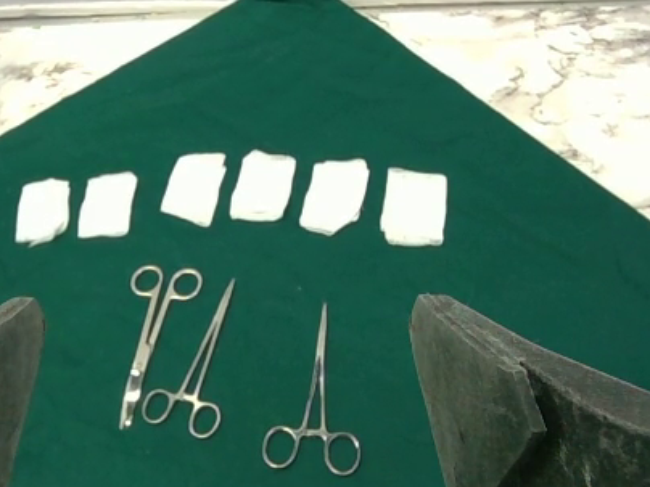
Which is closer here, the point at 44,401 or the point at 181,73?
the point at 44,401

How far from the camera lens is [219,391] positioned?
18.13 inches

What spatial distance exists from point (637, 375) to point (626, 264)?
8.5 centimetres

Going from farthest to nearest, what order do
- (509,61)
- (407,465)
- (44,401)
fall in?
(509,61), (44,401), (407,465)

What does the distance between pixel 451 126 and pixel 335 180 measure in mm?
116

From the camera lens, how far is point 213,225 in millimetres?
538

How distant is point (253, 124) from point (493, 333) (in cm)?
50.7

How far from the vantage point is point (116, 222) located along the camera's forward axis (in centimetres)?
54.9

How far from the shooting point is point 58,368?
1.574ft

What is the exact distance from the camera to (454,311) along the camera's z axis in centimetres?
13.1

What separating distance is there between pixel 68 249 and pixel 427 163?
322mm

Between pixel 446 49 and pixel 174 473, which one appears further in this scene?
pixel 446 49

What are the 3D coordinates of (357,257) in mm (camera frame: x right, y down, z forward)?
(25, 11, 509)

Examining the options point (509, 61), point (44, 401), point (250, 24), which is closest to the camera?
point (44, 401)

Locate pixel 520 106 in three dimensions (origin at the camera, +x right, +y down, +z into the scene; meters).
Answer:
(0.171, -0.121, 0.579)

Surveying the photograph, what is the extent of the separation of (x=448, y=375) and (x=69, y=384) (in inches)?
16.40

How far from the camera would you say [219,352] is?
477 millimetres

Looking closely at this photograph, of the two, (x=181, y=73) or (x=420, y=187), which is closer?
(x=420, y=187)

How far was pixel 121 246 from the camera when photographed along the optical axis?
1.756 ft

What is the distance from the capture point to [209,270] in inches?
20.25

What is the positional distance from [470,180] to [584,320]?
0.143m

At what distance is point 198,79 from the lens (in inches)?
25.05

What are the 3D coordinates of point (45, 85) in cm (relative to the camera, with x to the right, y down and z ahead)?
(-30.8, -17.4, 66.5)
